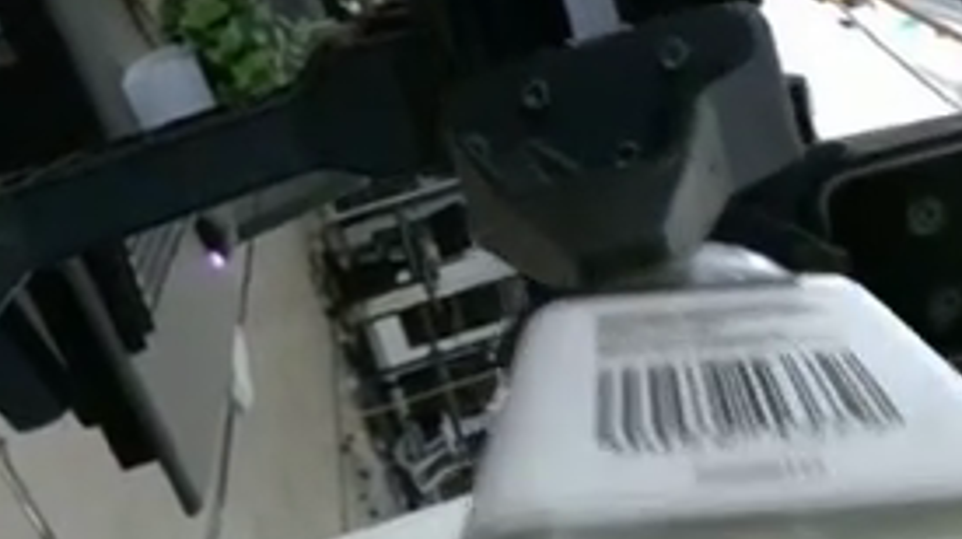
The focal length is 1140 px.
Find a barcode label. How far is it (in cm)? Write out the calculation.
Pixel: (708, 404)
Endpoints: (597, 413), (880, 387)
Span in the image = √((880 − 597)² + (413 − 387)²) = 284 px
Real span ≈ 2.3 cm
Distance from the camera = focal length × real span / span in the image = 1140 × 2.3 / 284 = 9.2 cm
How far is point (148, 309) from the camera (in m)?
1.028
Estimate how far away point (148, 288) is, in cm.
105.1
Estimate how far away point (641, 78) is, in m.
0.194
